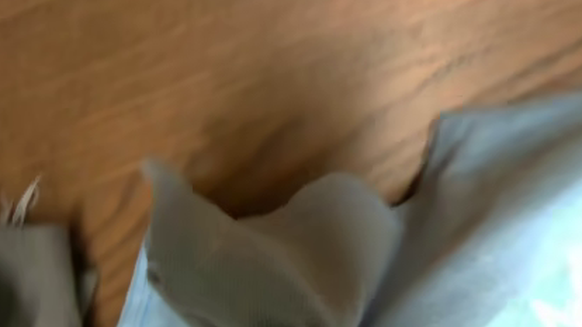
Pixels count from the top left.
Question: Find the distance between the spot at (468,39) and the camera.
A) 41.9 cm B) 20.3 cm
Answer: B) 20.3 cm

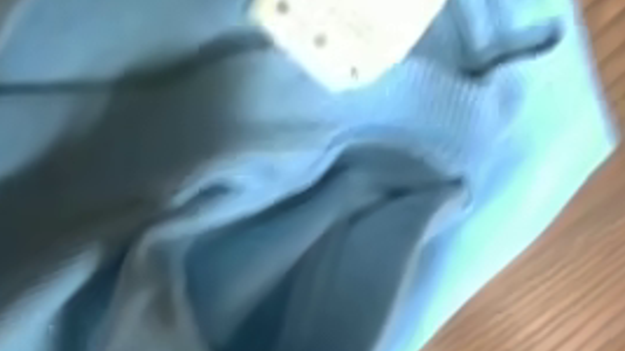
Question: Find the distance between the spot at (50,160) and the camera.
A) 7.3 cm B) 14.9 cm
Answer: B) 14.9 cm

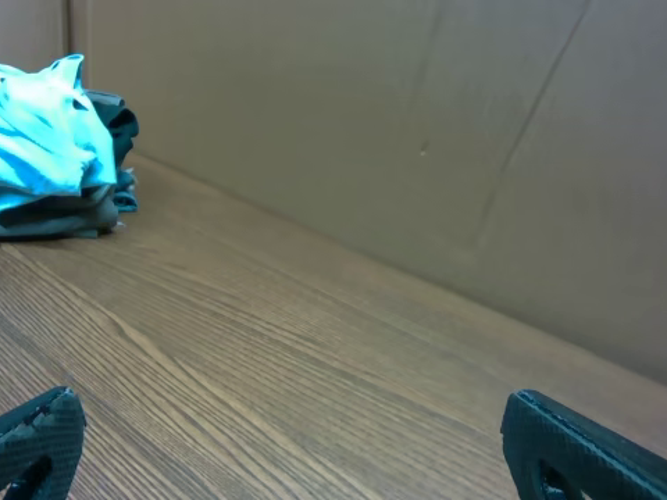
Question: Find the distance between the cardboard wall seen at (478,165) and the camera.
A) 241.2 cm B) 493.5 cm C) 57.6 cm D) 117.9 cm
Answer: C) 57.6 cm

